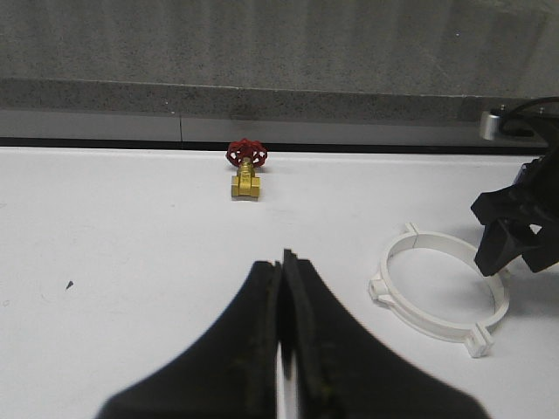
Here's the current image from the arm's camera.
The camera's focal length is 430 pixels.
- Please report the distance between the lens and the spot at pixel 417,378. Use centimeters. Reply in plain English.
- It's roughly 6.6 centimetres from the lens.
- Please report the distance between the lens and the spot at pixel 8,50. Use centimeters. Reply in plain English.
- It's roughly 56.3 centimetres from the lens.
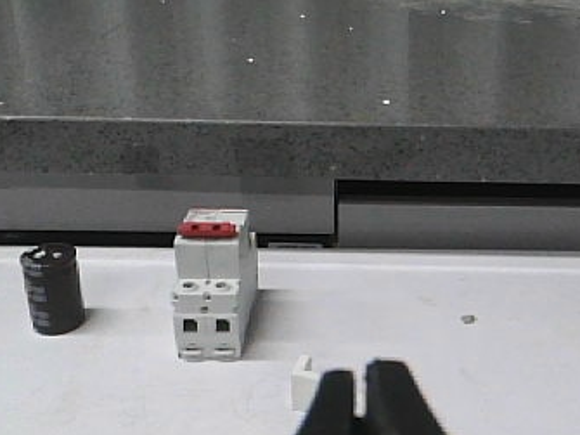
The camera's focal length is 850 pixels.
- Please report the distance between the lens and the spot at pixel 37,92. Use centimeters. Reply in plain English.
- It's roughly 62.7 centimetres from the lens.
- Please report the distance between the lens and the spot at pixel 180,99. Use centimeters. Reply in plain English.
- It's roughly 60.4 centimetres from the lens.
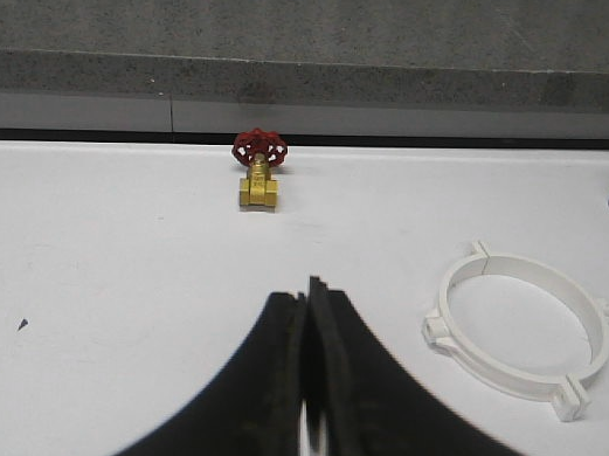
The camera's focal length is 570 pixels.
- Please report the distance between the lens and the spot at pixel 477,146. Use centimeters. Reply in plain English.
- It's roughly 62.3 centimetres from the lens.
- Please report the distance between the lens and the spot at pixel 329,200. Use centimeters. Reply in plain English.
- It's roughly 53.4 centimetres from the lens.
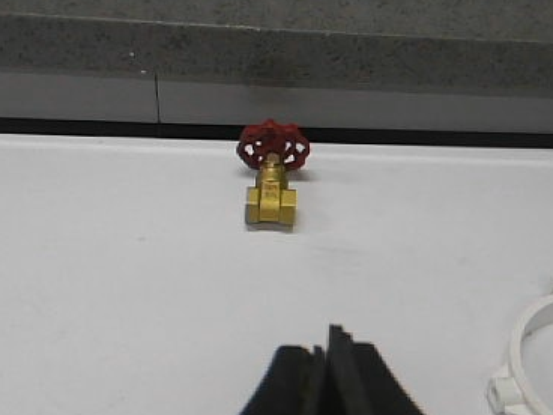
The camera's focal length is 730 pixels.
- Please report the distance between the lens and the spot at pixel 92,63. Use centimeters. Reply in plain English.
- It's roughly 53.7 centimetres from the lens.
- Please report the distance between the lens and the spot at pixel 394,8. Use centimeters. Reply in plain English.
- It's roughly 55.4 centimetres from the lens.
